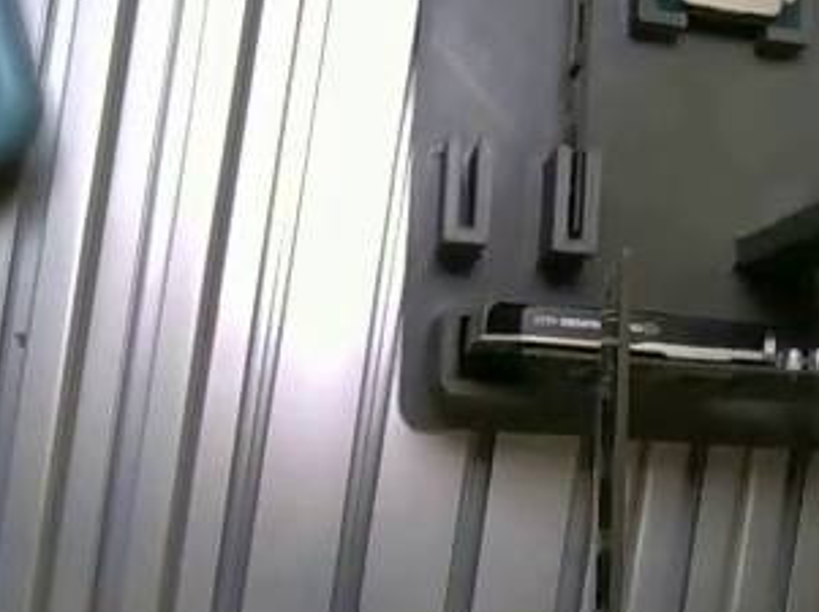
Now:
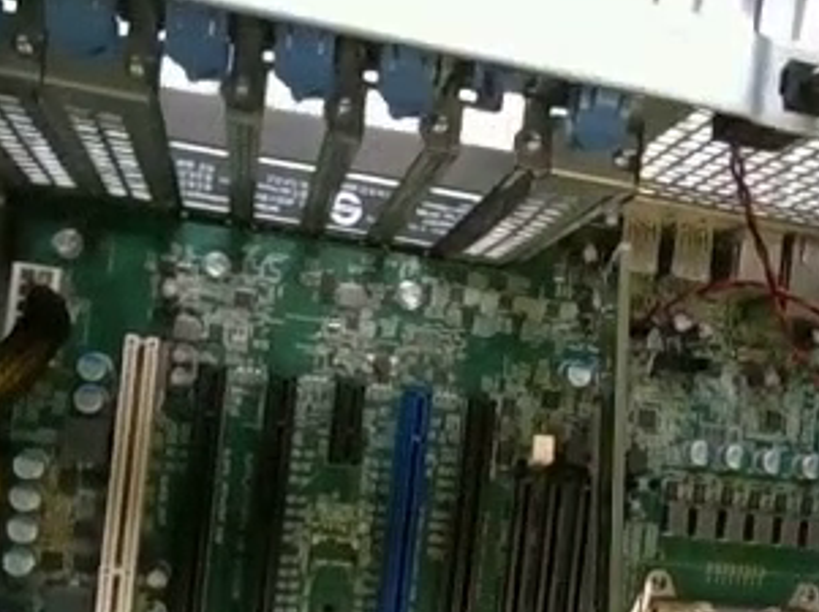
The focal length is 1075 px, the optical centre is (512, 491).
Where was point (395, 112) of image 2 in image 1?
out of view
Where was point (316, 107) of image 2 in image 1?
out of view
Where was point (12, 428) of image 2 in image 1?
out of view
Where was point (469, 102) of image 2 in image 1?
out of view
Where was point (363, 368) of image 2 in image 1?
out of view
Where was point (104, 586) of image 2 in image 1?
out of view
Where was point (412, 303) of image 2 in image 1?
out of view
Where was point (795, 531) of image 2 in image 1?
out of view
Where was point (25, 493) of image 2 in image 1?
out of view
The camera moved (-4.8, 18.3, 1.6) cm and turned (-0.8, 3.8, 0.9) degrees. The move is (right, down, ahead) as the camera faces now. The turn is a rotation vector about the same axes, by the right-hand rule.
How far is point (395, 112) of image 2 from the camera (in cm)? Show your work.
Match in image 1: out of view, so can't triangulate
Estimated depth: about 22.0 cm
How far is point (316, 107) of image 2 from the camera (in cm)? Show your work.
Match in image 1: out of view, so can't triangulate
Estimated depth: about 21.8 cm
